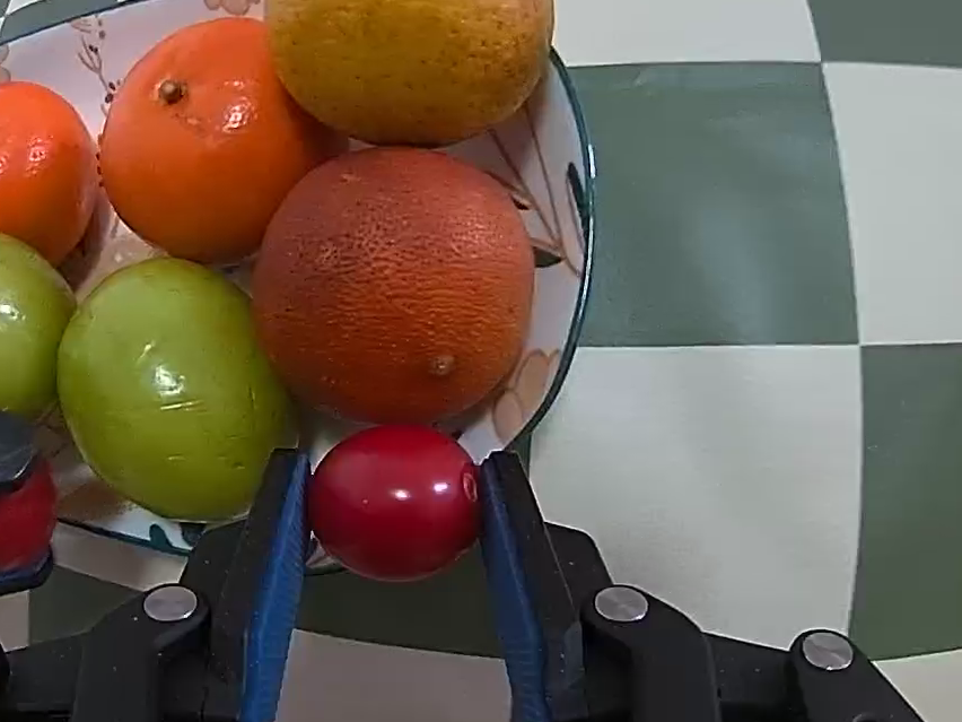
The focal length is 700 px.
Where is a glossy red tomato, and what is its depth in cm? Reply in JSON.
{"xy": [393, 502], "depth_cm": 11.1}
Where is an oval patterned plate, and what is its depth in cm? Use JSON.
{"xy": [538, 155], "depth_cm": 14.9}
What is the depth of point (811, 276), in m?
0.14
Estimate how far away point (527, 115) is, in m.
0.15
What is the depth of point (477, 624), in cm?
15.2
